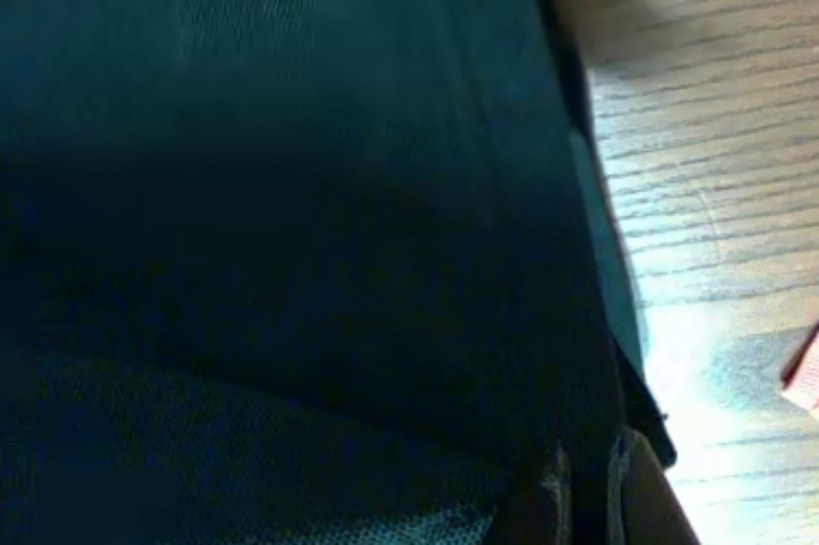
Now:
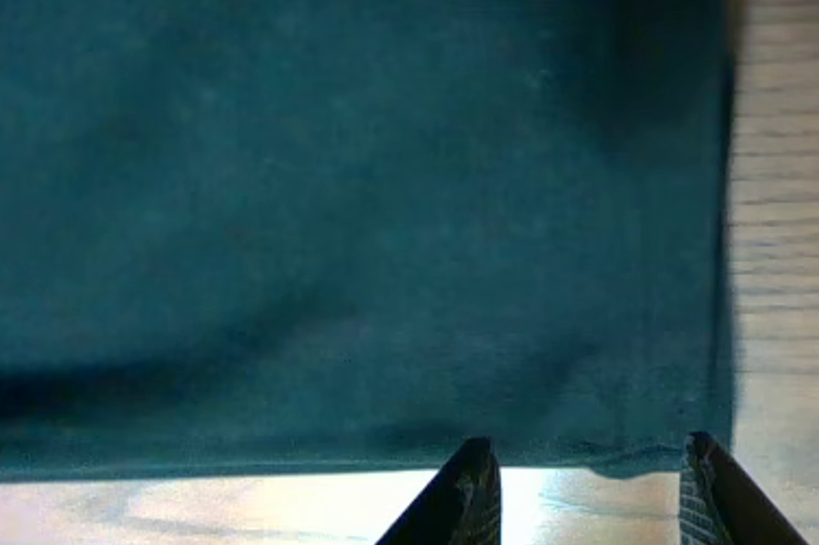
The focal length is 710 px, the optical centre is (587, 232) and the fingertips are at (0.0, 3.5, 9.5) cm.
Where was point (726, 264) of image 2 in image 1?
[607, 213]
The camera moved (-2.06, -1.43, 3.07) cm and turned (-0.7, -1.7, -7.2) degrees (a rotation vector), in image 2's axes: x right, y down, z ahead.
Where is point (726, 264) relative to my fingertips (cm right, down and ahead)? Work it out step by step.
In image 1: (607, 213)
Lens distortion: small
Corrected for the turn = (607, 213) rotated by (0.7, 1.7, 7.2) degrees = (631, 208)
Disparity in x = 631 − 726 = -95 px
Pixels from centre = 631 − 587 = 44 px
Depth = (focal length × move right − pixels from centre × move ahead) / disparity = (710 × (-2.06) − 44 × 3.07) / (-95) = (-1462.6 − 135.08) / (-95) = -1597.68 / (-95) = 16.8 cm
Right of the camera = (x − centre x) × depth / focal length = (726 − 587) × 16.8 / 710 = 3.3 cm
Down from the camera = (y − centre y) × depth / focal length = (264 − 232) × 16.8 / 710 = 0.8 cm
From the fingertips = (right, down, depth) − fingertips = (3.3, 0.8, 16.8) − (0.0, 3.5, 9.5) = (3.3, -2.7, 7.3) cm
Would the fingertips close on that exact spot? no
